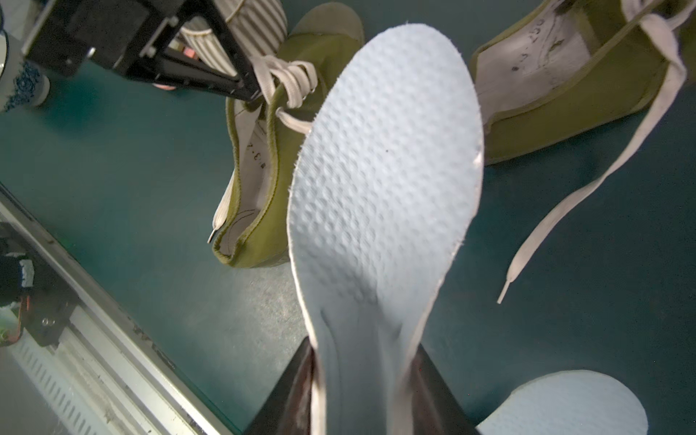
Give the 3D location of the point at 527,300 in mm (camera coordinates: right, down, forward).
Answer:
(159, 73, 220)

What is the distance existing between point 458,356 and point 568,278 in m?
0.12

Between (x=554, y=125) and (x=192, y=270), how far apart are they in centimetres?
39.0

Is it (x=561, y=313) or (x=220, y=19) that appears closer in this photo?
(x=220, y=19)

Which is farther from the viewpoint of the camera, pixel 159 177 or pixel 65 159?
pixel 65 159

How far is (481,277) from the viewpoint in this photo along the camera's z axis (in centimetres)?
23.0

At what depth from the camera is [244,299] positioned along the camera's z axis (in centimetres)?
27.7

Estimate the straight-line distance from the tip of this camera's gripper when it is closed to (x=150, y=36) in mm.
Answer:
158

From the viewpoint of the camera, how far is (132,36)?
10.8cm

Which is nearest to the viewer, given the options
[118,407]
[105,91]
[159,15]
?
[159,15]

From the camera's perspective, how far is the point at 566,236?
220 millimetres

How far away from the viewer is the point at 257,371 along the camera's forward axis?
0.861 feet

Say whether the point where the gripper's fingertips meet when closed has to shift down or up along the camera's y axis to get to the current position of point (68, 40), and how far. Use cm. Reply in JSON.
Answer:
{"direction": "up", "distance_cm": 11.6}

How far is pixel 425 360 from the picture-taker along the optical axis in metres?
0.08

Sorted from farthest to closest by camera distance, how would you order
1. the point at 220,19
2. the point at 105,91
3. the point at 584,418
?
the point at 105,91
the point at 584,418
the point at 220,19

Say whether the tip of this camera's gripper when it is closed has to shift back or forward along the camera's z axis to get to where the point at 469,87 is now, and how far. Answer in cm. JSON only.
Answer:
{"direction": "back", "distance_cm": 1.9}

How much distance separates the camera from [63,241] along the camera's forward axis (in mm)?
351

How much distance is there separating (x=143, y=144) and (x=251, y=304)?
266mm

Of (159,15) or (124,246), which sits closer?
(159,15)

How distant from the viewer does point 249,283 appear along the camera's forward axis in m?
0.28

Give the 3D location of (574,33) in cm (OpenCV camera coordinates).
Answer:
(18.1, -13.7, 19.7)

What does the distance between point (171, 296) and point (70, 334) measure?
160 millimetres

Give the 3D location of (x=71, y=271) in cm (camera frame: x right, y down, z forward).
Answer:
(-38.8, 7.5, 33.6)

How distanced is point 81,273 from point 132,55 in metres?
0.38

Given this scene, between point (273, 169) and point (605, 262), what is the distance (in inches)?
11.51

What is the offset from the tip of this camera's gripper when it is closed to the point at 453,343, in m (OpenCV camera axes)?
(0.094, 0.062, 0.132)

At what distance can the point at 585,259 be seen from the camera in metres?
0.21
